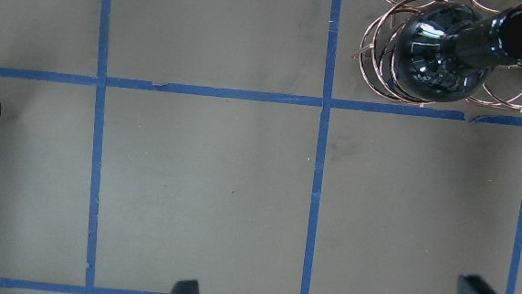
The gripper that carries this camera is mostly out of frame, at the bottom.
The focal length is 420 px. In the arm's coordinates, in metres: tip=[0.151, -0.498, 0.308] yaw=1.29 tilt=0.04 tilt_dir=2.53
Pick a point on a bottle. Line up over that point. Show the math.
Bottle: pixel (449, 48)
Where the gripper would land: (302, 168)
Error right in the picture ≈ 0.091 m
Error up in the picture ≈ 0.103 m
Picture right, in the arm's axes = (cos(yaw), sin(yaw)) = (cos(1.29), sin(1.29)) = (0.277, 0.961)
Picture up, in the arm's axes = (-sin(yaw), cos(yaw)) = (-0.961, 0.277)
Move = error right * picture right + error up * picture up = 0.091 * (0.277, 0.961) + 0.103 * (-0.961, 0.277) = (-0.074, 0.116) m
Goal = tip + move = (0.151, -0.498) + (-0.074, 0.116) = (0.077, -0.382) m
Length of the move = sqrt((-0.074)^2 + 0.116^2) = 0.138 m
Lined up before moving (within 0.02 m)? 0.138 >= 0.02, so no
